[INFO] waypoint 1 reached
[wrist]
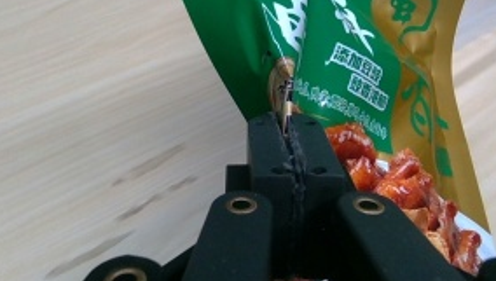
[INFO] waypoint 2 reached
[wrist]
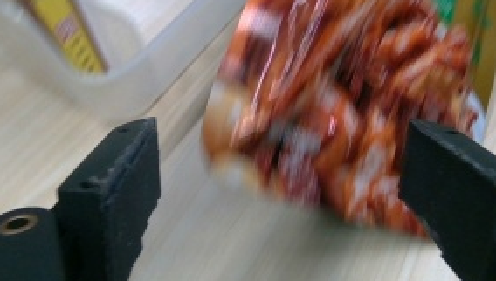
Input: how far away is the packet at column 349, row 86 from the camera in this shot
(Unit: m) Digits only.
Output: 0.147
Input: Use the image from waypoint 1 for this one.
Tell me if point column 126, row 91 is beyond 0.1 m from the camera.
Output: Yes.
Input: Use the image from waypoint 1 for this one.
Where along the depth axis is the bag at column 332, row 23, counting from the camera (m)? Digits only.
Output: 0.135
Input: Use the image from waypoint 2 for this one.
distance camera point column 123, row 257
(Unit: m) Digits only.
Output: 0.076
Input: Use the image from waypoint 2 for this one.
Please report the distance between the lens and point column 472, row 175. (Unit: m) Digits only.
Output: 0.076
